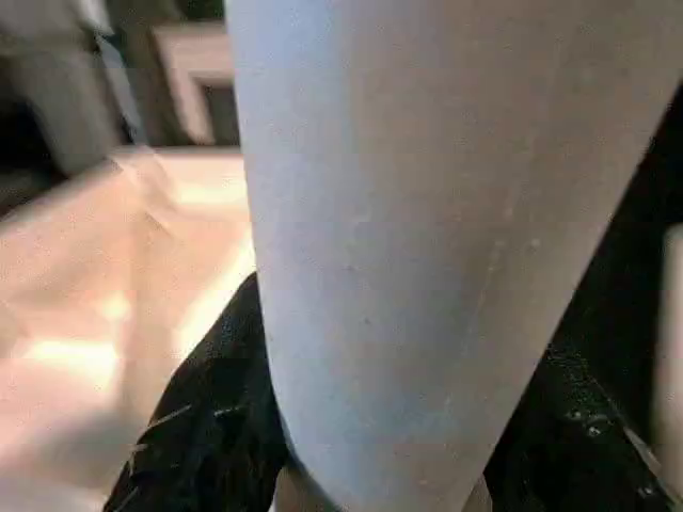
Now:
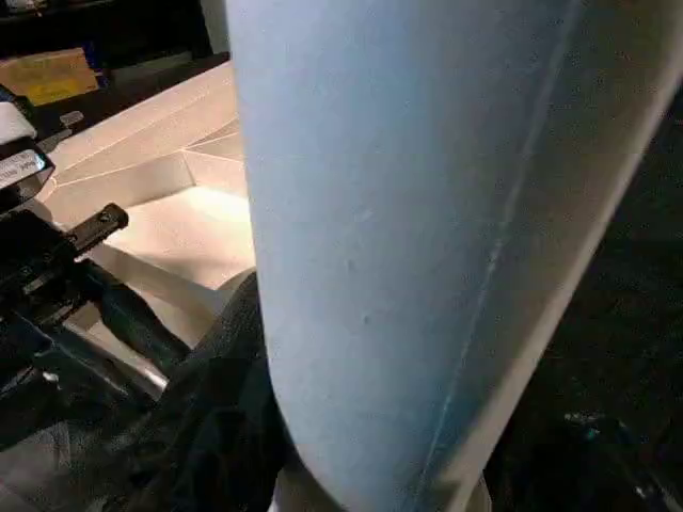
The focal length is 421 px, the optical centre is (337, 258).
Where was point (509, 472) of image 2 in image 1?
on the gripper
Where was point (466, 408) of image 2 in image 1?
on the gripper
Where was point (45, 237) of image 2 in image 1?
out of view
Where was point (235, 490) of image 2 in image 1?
on the gripper
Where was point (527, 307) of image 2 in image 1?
on the gripper
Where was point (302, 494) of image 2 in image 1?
on the gripper
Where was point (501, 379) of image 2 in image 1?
on the gripper
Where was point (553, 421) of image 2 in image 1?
on the gripper
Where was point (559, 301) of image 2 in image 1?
on the gripper
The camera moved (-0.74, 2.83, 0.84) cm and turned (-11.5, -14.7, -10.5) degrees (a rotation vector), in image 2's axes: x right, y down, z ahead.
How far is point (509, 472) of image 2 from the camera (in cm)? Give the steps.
Same point in image 1: it moves with the camera, so can't triangulate
Estimated depth ~ 7.4 cm
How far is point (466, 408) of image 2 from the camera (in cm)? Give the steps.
Same point in image 1: it moves with the camera, so can't triangulate
Estimated depth ~ 6.0 cm
